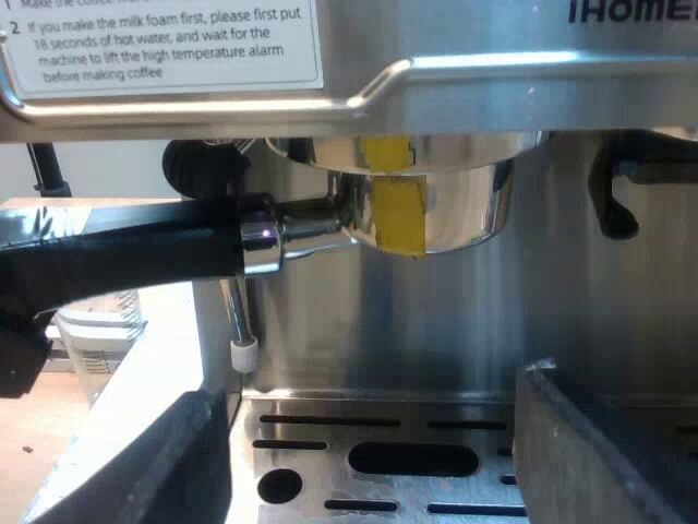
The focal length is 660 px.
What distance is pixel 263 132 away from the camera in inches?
5.96

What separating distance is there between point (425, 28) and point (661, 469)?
0.097m

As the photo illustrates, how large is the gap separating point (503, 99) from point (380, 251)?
0.505ft

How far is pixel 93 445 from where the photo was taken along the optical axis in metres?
0.318

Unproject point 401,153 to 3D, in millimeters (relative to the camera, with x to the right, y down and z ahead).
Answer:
(11, -31, 171)

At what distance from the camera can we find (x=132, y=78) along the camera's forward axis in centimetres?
14.7

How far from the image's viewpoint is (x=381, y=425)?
0.312 meters

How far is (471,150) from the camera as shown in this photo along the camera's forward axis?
0.175 m

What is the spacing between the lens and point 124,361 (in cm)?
37.6

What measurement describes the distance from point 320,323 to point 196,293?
0.197ft

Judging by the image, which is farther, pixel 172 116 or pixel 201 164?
pixel 201 164

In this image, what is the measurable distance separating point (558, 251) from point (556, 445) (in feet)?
0.663

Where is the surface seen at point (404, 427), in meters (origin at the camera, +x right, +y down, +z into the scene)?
(0.021, 0.071, 0.310)

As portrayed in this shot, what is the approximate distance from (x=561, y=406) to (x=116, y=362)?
0.340 m

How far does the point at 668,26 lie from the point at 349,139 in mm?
76

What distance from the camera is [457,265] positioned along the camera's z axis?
0.295 metres

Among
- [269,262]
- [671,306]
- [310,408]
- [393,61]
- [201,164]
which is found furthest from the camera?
[310,408]

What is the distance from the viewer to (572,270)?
0.956 ft

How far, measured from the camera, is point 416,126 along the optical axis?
148 mm

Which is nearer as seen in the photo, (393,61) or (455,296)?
(393,61)

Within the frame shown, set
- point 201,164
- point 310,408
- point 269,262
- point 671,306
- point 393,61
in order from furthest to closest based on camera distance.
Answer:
point 310,408 → point 671,306 → point 201,164 → point 269,262 → point 393,61

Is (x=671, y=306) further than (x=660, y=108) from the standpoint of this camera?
Yes

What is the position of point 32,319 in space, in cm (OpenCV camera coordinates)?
(-10.3, 1.4, 21.3)
